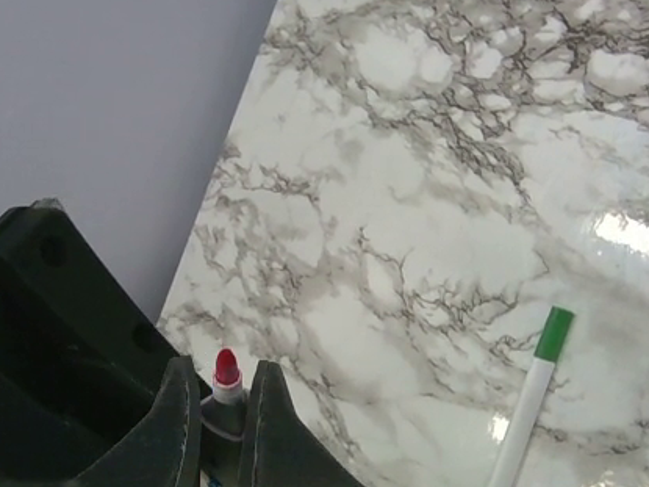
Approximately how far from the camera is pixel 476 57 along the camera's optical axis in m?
0.449

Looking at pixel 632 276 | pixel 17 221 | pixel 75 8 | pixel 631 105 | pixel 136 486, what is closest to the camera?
pixel 136 486

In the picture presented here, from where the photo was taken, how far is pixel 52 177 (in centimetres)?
60.8

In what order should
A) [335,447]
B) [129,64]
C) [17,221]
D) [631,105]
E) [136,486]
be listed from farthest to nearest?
[129,64], [335,447], [631,105], [17,221], [136,486]

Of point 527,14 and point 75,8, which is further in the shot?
point 75,8

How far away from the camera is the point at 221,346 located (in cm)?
59.6

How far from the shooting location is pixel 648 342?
326 mm

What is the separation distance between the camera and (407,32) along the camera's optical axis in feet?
1.653

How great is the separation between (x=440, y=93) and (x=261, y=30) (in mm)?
302

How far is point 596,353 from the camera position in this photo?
1.124 feet

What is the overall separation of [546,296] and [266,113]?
35.3 centimetres

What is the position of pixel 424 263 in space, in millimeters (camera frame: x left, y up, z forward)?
(-69, -15, 440)

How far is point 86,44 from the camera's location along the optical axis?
23.09 inches

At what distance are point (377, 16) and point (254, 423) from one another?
0.488 meters

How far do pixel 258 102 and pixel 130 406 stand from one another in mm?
520

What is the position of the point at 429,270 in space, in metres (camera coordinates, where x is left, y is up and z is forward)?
(-0.071, -0.019, 0.435)

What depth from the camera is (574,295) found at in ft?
1.176

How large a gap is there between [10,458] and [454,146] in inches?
14.75

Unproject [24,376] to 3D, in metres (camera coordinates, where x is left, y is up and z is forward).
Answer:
(0.075, -0.033, 0.144)

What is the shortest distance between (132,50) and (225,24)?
0.353 ft

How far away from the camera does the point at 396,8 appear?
0.519m

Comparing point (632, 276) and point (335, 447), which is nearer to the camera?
point (632, 276)

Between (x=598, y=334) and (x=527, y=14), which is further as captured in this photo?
(x=527, y=14)
